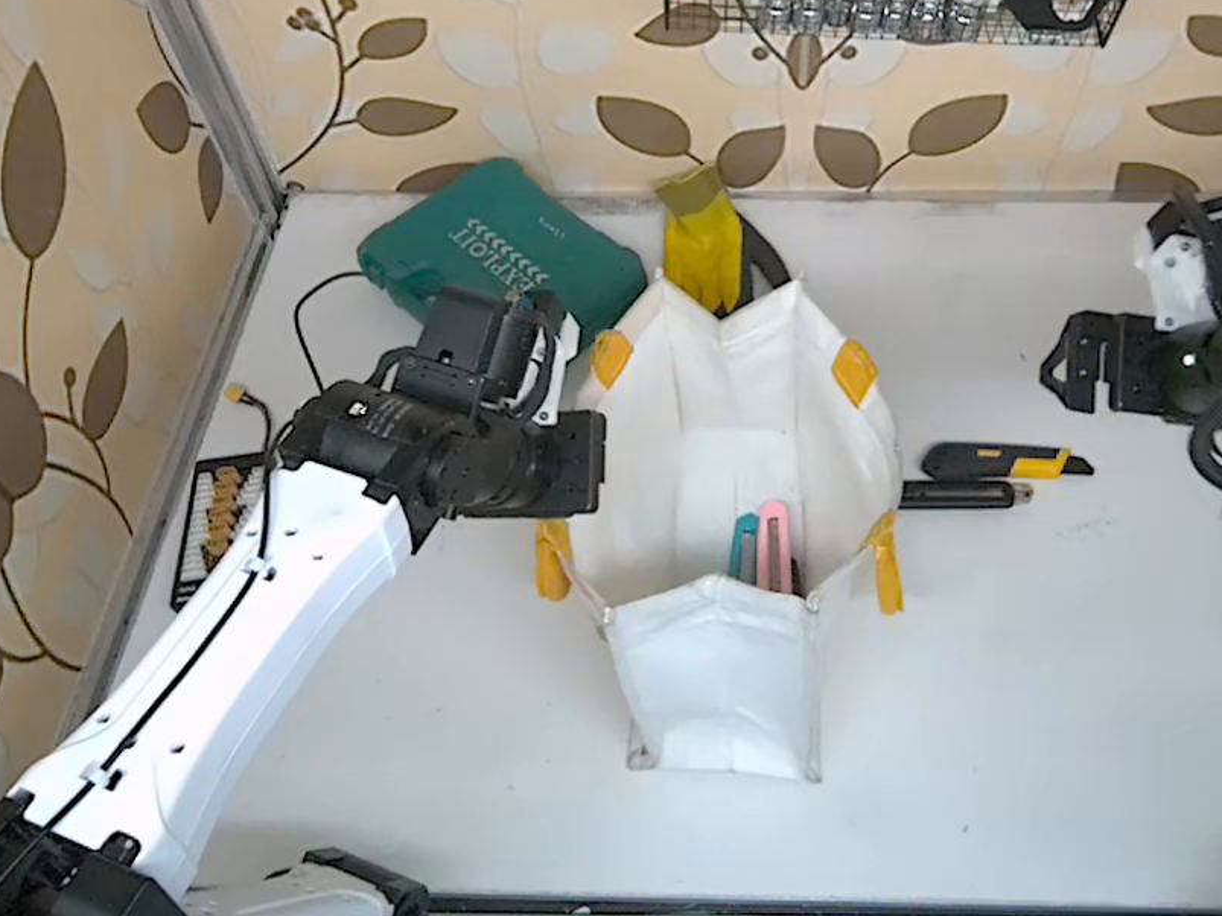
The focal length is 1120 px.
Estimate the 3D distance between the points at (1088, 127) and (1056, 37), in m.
0.304
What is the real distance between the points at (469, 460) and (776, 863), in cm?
45.4
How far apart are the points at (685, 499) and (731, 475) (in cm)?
4.7
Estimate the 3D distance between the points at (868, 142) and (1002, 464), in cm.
39.5
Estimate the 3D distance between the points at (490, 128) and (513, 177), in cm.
5.6
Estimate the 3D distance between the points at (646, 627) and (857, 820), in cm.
25.6
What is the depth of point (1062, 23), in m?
0.898
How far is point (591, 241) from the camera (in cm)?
114.3
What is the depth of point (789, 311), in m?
0.858
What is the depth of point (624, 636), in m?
0.715
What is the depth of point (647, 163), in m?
1.228
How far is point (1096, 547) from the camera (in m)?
0.977
